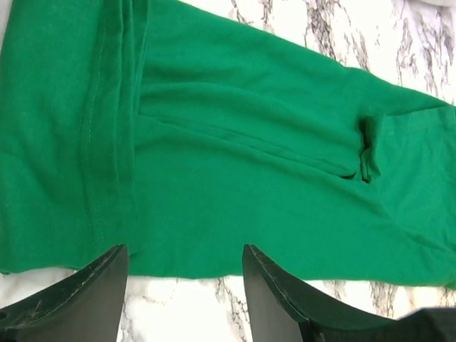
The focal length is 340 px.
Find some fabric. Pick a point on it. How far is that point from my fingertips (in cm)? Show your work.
Where the fingertips would meet: pixel (183, 254), depth: about 14.9 cm
Fabric: pixel (163, 129), depth: about 22.8 cm
Forward = object depth - fingertip depth = 22.8 - 14.9 = 7.9 cm
Right of the fingertips: about -1.7 cm
Down from the fingertips: about -7.3 cm
Total distance = sqrt(forward^2 + right^2 + down^2) = sqrt(7.9^2 + (-1.7)^2 + (-7.3)^2) = 10.9 cm
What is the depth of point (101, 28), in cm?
19.5
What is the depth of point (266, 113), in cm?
27.3
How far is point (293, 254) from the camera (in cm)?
28.0
